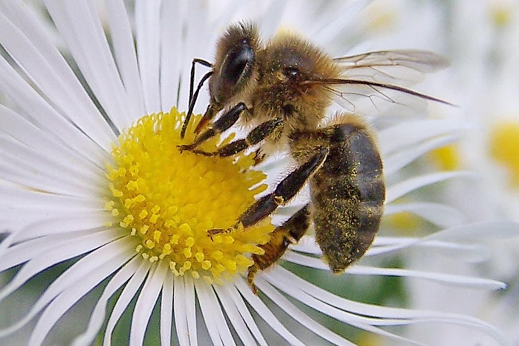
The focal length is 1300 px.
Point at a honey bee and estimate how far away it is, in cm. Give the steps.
Location: (303, 130)
Edges: (251, 24), (357, 259)
Span in the image = √((357 - 251)² + (259 - 24)²) = 258 px
Real span ≈ 1.2 cm
Distance from the camera = focal length · real span / span in the image = 1300 · 1.2 / 258 = 6.0 cm
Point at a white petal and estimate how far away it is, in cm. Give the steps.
Location: (377, 310)
Edges: (266, 277), (501, 337)
Span in the image = √((501 - 266)² + (337 - 277)²) = 243 px
Real span ≈ 1.2 cm
Distance from the camera = focal length · real span / span in the image = 1300 · 1.2 / 243 = 6.4 cm
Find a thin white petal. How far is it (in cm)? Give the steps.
Location: (401, 273)
Edges: (283, 258), (506, 286)
Span in the image = √((506 - 283)² + (286 - 258)²) = 225 px
Real span ≈ 1.1 cm
Distance from the camera = focal length · real span / span in the image = 1300 · 1.1 / 225 = 6.4 cm
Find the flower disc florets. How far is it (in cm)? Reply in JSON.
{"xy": [184, 200], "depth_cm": 6.2}
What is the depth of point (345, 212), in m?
0.061
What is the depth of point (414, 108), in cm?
6.7
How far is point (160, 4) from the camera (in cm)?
6.9
